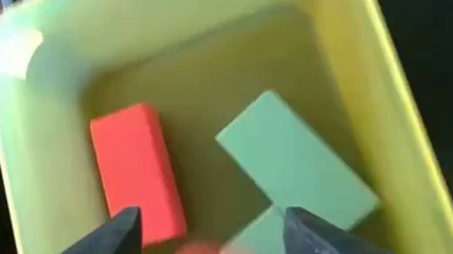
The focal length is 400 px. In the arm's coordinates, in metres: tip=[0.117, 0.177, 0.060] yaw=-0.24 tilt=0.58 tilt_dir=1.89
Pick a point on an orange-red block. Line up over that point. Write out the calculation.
Orange-red block: at (127, 141)
Where the gripper would land: (256, 221)
Gap right in the image ~ -0.050 m
Gap up in the image ~ 0.034 m
Image right, in the arm's axes = (cos(yaw), sin(yaw)) = (cos(-0.24), sin(-0.24)) = (0.971, -0.238)
Image up, in the arm's axes = (-sin(yaw), cos(yaw)) = (0.238, 0.971)
Move = gap right * image right + gap up * image up = -0.050 * (0.971, -0.238) + 0.034 * (0.238, 0.971) = (-0.040, 0.045) m
New position = tip + move = (0.117, 0.177) + (-0.040, 0.045) = (0.077, 0.222) m
Length of the move = sqrt((-0.040)**2 + 0.045**2) = 0.060 m
Lined up to begin with (within 0.02 m)? 0.060 >= 0.02, so no
